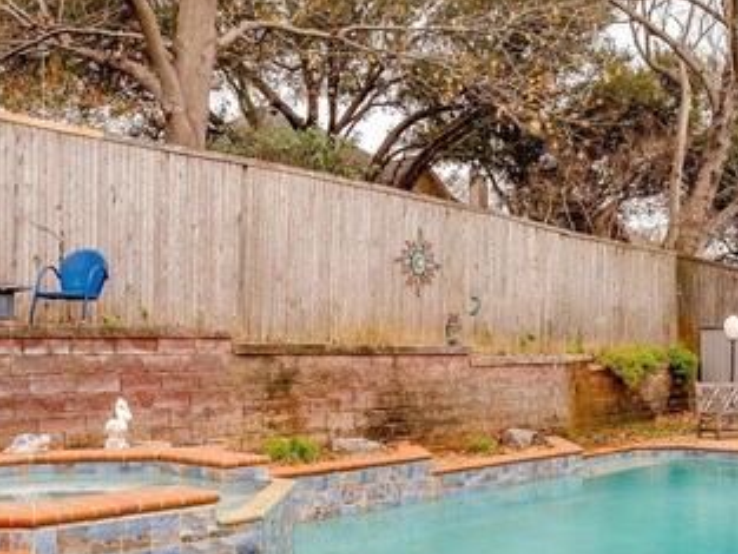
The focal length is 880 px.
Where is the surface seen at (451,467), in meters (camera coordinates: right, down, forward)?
(0.71, 1.65, 7.43)

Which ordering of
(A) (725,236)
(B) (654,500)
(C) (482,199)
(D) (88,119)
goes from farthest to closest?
(A) (725,236)
(C) (482,199)
(D) (88,119)
(B) (654,500)

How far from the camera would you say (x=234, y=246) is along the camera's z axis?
7322mm

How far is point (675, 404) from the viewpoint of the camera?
1166cm

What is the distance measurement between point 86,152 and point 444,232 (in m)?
3.82

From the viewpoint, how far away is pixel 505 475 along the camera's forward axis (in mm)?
7865

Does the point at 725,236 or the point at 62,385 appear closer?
the point at 62,385

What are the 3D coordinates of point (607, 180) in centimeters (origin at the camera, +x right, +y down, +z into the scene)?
(499, -199, 1852)

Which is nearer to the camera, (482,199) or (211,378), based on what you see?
(211,378)

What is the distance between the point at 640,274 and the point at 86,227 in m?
7.57

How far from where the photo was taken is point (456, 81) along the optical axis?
38.7 ft

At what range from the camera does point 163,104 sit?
9735mm

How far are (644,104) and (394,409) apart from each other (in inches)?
470

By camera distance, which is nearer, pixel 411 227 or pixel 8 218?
pixel 8 218

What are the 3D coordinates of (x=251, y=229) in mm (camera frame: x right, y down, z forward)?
(-976, -378, 7473)

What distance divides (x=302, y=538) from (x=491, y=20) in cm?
801

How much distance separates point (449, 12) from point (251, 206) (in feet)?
25.0

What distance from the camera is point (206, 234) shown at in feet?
23.5

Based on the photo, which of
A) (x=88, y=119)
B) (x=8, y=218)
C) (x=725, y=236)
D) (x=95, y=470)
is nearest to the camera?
(x=95, y=470)

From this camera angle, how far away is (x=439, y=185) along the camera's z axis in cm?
2160

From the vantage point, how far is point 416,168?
17771mm

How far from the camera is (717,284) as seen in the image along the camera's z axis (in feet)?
39.8

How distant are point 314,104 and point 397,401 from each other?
9351 millimetres
